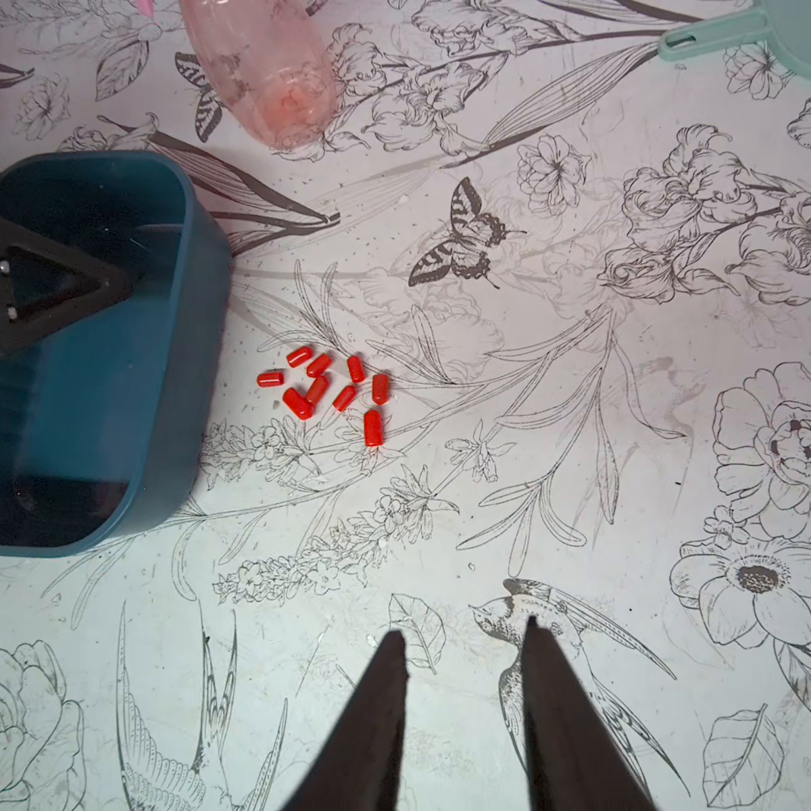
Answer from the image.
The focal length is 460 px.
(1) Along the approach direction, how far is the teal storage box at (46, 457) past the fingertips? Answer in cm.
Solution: The teal storage box at (46, 457) lies ahead of the gripper tips, along the gripper axis, by 21.8 cm.
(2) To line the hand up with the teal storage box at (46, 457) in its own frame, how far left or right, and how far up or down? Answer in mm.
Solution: Aligning the claw with the teal storage box at (46, 457) in the gripper's own frame takes 312 mm to the left and 101 mm down.
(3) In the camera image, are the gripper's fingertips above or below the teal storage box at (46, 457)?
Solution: In the camera image, the gripper's fingertips are below the teal storage box at (46, 457).
